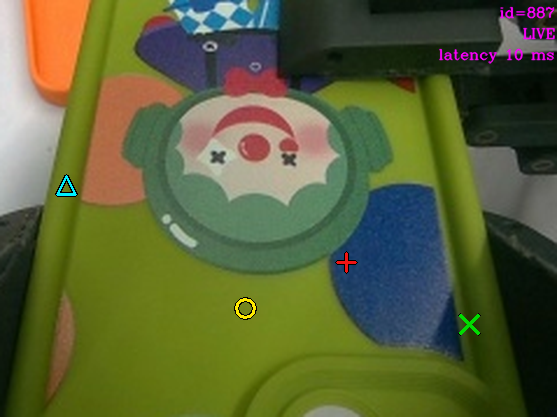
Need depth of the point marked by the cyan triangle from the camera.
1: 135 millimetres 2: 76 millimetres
2
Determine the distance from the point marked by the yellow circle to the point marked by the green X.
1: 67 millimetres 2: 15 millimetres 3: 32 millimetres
3
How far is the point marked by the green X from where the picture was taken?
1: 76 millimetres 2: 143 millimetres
1
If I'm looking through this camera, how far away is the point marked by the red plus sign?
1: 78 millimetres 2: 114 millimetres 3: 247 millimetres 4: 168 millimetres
1
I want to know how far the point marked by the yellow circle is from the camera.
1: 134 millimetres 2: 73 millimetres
2
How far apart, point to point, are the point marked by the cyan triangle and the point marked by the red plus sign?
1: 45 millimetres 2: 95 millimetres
1
